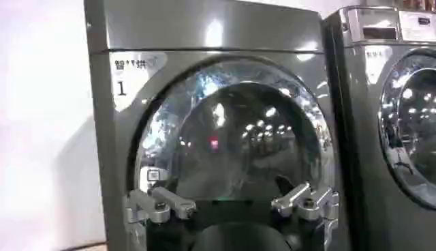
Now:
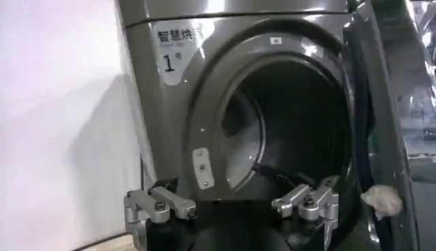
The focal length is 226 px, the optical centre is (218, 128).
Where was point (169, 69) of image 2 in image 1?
[121, 93]
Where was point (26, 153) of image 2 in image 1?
[18, 158]
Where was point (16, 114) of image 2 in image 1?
[14, 121]
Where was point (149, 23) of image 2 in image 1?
[109, 53]
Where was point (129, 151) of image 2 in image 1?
hidden
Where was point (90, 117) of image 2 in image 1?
[82, 129]
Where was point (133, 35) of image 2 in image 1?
[94, 63]
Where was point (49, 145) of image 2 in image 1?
[40, 152]
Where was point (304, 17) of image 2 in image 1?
[260, 53]
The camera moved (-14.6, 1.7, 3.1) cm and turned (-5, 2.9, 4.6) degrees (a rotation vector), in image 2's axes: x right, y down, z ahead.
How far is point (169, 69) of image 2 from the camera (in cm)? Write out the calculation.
Match in image 1: (121, 93)
Lens distortion: small
With the camera's turn undone = (121, 93) rotated by (5, -2.9, -4.6) degrees = (102, 80)
Disparity in x = 102 - 169 = -67 px
Pixels from centre = 102 - 218 = -116 px
Depth = (focal length * move right - pixels from centre * move ahead) / disparity = (226 * (-14.6) - (-116) * 3.1) / (-67) = (-3299.6 - (-359.6)) / (-67) = -2940 / (-67) = 43.9 cm
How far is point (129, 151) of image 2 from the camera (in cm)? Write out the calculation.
Match in image 1: hidden, so can't triangulate
Depth by eye: about 118.2 cm
